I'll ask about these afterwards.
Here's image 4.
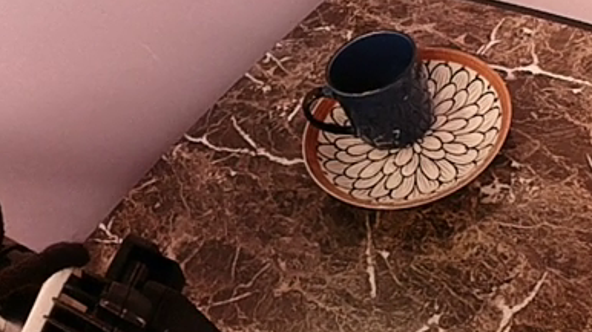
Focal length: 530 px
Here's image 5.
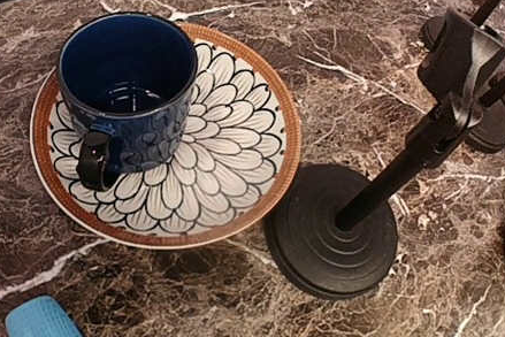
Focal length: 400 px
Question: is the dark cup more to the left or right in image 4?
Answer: right

